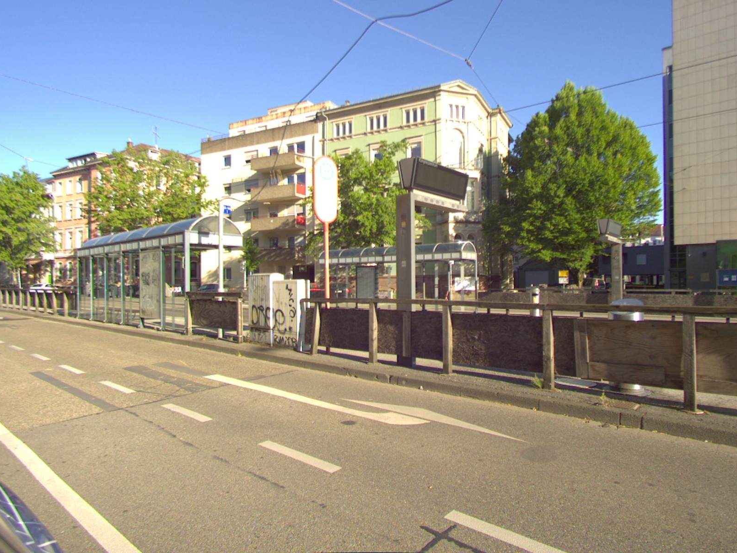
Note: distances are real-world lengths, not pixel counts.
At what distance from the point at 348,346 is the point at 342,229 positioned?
2671cm

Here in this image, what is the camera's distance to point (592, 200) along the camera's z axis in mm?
27879

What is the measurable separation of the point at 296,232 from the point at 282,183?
485 centimetres

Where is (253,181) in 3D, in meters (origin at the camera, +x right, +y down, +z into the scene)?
(-11.19, -8.90, 44.68)

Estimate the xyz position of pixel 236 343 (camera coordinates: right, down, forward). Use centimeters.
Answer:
(-277, 138, 973)

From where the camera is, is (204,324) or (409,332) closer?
(409,332)

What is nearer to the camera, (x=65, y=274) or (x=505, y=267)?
(x=505, y=267)

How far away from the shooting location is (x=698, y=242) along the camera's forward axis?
32535 millimetres

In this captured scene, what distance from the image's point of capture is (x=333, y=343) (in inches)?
318

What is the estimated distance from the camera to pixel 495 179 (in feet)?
131

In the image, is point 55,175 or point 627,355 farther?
point 55,175

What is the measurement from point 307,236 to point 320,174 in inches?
1316

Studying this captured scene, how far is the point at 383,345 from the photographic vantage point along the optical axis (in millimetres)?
7255

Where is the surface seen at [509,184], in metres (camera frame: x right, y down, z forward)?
(10.09, -6.41, 32.83)

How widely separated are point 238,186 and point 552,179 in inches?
1157

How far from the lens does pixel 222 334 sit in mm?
10759

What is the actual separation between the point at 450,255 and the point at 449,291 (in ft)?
6.70

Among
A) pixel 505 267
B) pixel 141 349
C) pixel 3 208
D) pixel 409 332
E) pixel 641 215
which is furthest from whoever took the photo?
pixel 3 208

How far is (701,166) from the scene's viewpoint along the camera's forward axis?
32408 millimetres

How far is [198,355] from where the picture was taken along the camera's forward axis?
30.4 ft

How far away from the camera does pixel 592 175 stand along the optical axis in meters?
28.3

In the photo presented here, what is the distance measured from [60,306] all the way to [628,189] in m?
31.8

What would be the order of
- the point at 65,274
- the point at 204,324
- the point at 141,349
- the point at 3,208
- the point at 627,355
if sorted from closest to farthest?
the point at 627,355, the point at 141,349, the point at 204,324, the point at 3,208, the point at 65,274
